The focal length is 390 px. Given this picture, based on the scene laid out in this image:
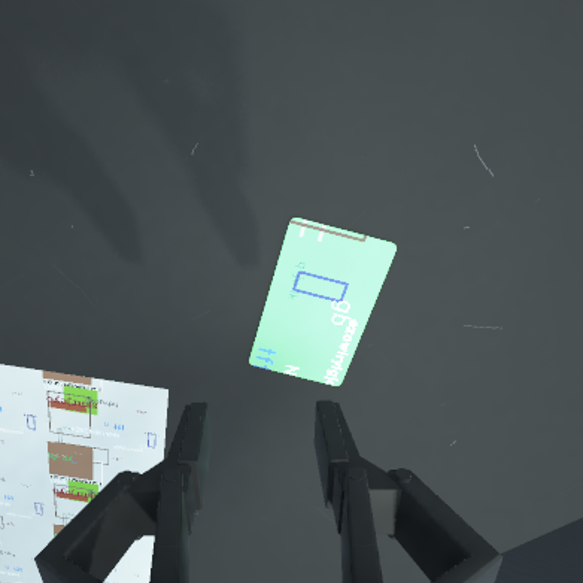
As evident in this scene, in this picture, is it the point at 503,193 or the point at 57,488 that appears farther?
the point at 57,488

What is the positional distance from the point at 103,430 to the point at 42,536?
11.6cm

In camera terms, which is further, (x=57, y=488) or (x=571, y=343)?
(x=57, y=488)

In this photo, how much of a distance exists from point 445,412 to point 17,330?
0.815ft

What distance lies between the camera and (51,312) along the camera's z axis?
201 mm

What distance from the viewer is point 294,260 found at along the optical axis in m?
0.197

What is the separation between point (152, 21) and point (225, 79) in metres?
0.037

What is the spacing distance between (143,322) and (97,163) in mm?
84

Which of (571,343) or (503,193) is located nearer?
(503,193)

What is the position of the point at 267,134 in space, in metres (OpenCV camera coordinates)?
(-0.011, -0.070, 0.175)

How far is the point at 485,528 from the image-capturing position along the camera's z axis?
10.74 inches

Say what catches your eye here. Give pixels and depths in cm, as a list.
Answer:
- card (319, 300): 20.6 cm

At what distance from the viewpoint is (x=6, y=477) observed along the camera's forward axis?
0.799 ft

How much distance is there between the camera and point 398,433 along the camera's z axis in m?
0.241

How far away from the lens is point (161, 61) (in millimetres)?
162

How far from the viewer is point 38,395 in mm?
221

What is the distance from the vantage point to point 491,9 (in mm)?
164

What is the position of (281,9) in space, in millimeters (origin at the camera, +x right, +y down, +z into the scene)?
(-5, -114, 158)
